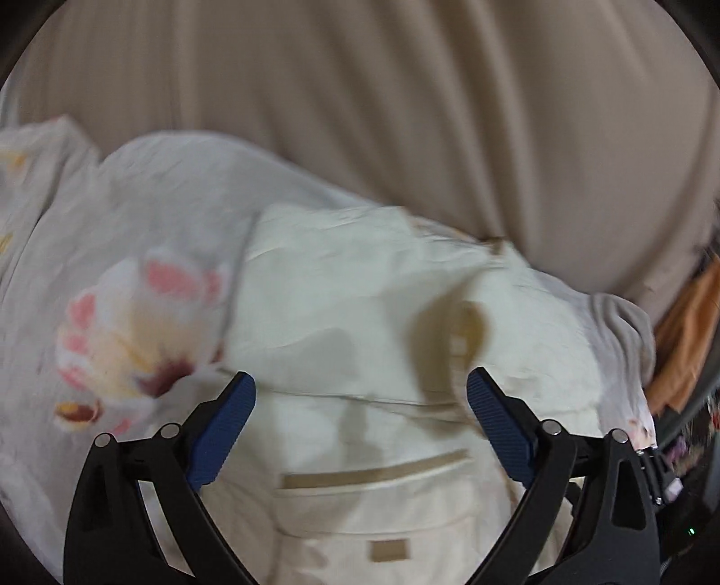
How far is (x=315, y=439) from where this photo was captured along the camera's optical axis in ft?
0.56

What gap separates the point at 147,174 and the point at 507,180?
48.8cm

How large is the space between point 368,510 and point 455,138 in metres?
0.39

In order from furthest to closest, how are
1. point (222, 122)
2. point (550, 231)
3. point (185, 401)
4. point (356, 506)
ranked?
point (550, 231)
point (222, 122)
point (185, 401)
point (356, 506)

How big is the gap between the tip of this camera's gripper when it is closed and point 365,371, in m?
0.09

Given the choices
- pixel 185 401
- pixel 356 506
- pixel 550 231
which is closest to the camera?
pixel 356 506

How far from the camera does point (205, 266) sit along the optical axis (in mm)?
248

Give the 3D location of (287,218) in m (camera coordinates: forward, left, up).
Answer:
(0.299, 0.081, 0.084)

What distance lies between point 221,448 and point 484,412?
9.6cm

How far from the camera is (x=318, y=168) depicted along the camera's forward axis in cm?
36.5

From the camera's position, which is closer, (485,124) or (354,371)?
(354,371)

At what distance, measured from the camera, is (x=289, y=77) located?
0.839 ft

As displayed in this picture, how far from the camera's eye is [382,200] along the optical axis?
402mm

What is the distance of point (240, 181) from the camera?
1.002 feet

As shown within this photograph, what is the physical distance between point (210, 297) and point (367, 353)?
0.15m

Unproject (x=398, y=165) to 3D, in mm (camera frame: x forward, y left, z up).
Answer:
(347, -54, 174)

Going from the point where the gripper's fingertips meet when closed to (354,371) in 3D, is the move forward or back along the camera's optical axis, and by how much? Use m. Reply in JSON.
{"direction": "forward", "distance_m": 0.082}

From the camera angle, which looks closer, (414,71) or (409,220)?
(414,71)

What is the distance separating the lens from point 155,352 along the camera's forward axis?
184 mm

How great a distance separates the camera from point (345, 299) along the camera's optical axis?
251mm

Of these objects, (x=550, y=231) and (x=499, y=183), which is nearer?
(x=499, y=183)

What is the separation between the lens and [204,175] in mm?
280

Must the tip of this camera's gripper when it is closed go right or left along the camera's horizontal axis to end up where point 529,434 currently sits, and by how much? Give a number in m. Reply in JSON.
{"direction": "right", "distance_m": 0.051}

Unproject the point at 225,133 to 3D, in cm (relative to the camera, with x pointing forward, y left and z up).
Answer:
(31.6, 19.1, 22.8)

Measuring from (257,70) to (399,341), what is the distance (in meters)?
0.36

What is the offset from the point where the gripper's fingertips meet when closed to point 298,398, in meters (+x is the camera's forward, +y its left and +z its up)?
(0.063, 0.045, -0.044)

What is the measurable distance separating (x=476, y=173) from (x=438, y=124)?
0.09 metres
